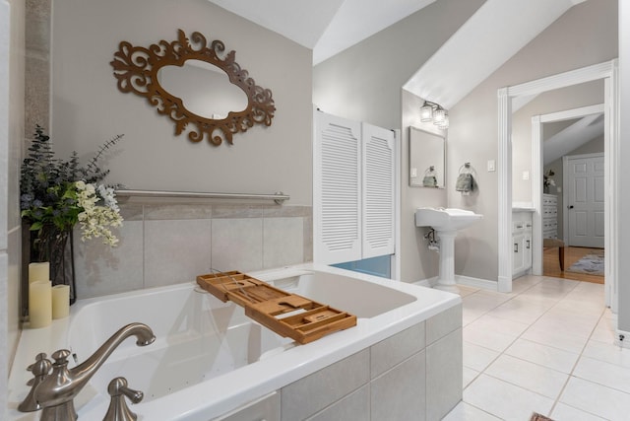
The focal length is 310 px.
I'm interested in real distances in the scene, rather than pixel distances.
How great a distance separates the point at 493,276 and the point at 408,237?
40.7 inches

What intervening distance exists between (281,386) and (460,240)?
325 centimetres

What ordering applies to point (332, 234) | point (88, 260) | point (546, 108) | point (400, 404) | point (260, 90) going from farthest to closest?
point (546, 108) > point (332, 234) > point (260, 90) > point (88, 260) > point (400, 404)

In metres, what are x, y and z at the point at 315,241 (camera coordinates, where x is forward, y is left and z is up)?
(2.30, 0.00, -0.23)

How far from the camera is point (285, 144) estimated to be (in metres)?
2.06

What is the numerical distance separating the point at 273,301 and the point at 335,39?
3069mm

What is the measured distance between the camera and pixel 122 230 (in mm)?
1418

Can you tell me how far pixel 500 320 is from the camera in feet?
7.92

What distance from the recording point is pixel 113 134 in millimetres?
1416

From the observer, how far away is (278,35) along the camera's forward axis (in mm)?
2023

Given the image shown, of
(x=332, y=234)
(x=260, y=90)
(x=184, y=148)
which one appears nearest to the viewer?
(x=184, y=148)

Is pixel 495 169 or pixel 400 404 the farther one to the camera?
pixel 495 169

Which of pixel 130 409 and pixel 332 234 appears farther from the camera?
pixel 332 234

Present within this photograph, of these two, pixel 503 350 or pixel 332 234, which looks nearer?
pixel 503 350

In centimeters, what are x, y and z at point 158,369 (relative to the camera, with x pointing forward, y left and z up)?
(132, 66, -67)

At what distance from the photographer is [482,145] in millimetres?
3316

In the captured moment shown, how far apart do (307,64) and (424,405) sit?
2.08m

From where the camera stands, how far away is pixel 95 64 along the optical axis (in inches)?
54.0

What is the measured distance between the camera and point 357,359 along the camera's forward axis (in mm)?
921

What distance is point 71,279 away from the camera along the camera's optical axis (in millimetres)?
1270

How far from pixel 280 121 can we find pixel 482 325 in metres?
2.09

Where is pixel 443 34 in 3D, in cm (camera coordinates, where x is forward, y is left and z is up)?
(279, -115, 158)

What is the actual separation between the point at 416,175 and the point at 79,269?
282cm
